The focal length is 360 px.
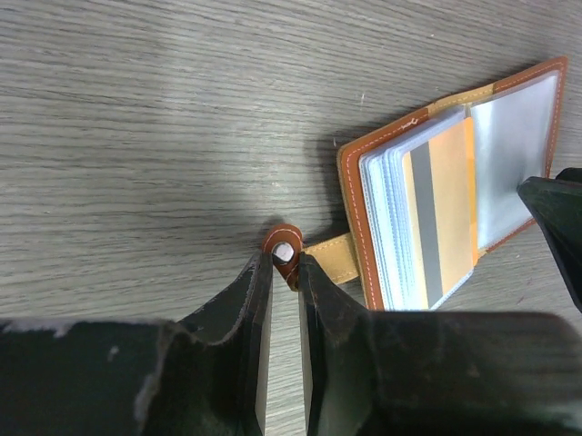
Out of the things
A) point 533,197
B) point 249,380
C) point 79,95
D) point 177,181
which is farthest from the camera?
point 533,197

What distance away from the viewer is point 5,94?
0.336 ft

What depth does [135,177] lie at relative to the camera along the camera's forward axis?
0.408 ft

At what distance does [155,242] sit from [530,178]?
0.204 meters

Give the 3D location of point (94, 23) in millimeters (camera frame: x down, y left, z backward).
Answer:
(-59, 60, -106)

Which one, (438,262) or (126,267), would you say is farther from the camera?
(438,262)

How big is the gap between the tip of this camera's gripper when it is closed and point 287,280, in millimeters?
12

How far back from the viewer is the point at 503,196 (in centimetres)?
20.5

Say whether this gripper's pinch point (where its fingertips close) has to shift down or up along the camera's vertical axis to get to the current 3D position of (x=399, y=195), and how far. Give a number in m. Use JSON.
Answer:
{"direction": "up", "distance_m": 0.028}

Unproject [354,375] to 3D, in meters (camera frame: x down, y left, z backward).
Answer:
(0.019, -0.008, -0.043)

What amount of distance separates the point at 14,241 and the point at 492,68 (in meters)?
0.222

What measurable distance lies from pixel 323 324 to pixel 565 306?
12.87 inches

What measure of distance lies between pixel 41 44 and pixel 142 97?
0.097ft

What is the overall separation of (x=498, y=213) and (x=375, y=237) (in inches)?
3.82

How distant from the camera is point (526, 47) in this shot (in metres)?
0.188

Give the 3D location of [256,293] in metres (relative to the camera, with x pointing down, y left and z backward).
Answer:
(0.021, 0.010, -0.100)

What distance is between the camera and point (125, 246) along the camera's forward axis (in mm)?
130

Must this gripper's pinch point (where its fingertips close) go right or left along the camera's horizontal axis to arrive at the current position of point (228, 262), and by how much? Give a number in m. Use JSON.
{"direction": "left", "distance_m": 0.023}

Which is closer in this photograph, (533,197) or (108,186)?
(108,186)

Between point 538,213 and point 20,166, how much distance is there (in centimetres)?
24.4

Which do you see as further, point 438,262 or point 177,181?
point 438,262

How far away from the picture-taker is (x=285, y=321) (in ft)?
0.570

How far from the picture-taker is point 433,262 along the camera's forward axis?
0.577ft

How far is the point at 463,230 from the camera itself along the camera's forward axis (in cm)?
18.6

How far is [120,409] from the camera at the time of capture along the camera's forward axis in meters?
0.029

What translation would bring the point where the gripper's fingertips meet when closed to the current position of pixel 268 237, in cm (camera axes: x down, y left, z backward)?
(-1.1, 0.7, -0.4)

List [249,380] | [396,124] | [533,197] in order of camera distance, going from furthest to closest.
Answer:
1. [533,197]
2. [396,124]
3. [249,380]
